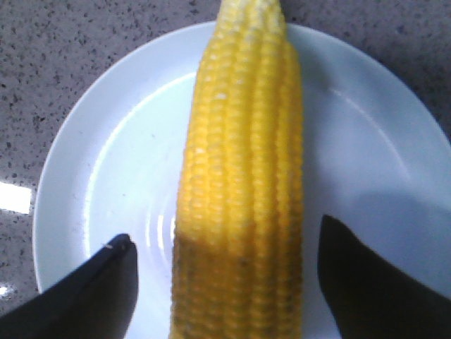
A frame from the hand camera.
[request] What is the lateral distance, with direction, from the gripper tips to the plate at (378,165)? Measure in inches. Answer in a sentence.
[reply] I'd say 2.3 in to the right.
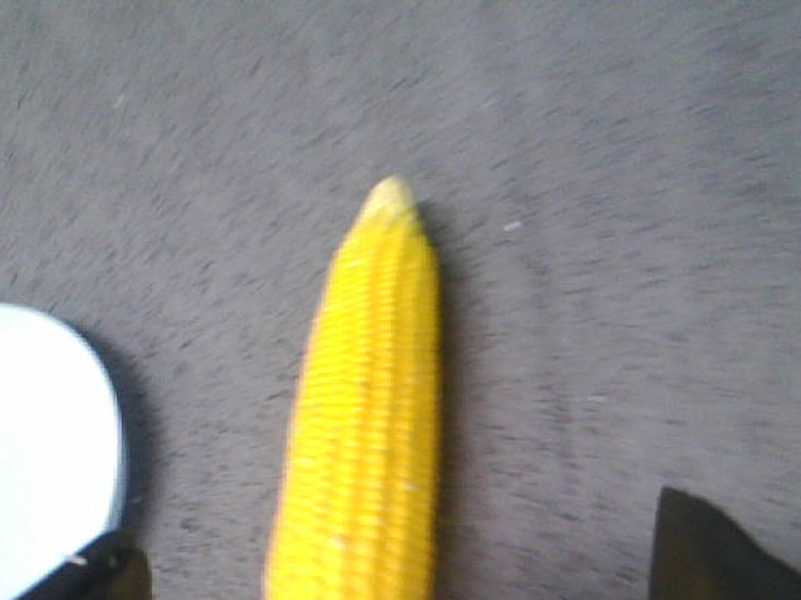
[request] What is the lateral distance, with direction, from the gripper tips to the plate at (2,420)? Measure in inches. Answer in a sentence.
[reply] I'd say 6.8 in to the left.
